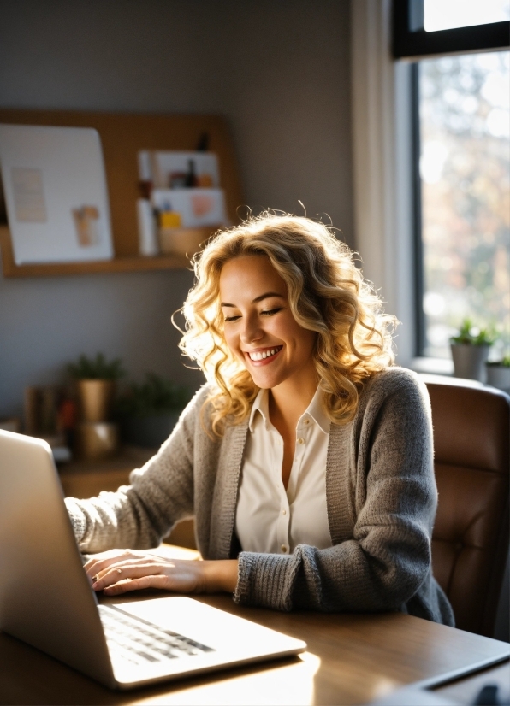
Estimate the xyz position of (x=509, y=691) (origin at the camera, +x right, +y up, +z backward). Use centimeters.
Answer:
(31, -42, -107)

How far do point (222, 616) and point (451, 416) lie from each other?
0.75 metres

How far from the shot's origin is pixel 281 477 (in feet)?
5.74

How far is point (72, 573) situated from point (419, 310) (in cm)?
231

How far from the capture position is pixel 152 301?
337cm

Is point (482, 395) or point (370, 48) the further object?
point (370, 48)

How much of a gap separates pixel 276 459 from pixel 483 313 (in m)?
1.49

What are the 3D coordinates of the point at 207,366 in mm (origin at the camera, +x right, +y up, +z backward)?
(-106, -30, -1944)

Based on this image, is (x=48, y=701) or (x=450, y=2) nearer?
(x=48, y=701)

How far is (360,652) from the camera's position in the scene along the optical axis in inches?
46.4

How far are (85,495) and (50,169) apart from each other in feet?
3.67

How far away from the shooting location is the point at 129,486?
1855 mm

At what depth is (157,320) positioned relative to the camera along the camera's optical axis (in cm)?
339

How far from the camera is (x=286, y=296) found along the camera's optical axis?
172cm

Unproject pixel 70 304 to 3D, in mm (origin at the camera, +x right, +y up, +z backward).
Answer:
(-669, 176, -3164)

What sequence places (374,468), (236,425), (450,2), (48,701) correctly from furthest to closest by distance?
(450,2)
(236,425)
(374,468)
(48,701)

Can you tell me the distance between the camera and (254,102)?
340 cm

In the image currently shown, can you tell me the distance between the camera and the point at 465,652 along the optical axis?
1.18 m

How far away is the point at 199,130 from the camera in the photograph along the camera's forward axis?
3.35m

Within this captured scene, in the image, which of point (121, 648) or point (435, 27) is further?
point (435, 27)

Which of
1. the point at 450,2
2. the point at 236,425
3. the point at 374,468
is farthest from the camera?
the point at 450,2

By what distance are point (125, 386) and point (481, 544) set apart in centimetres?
183

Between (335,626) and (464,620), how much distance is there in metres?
0.60
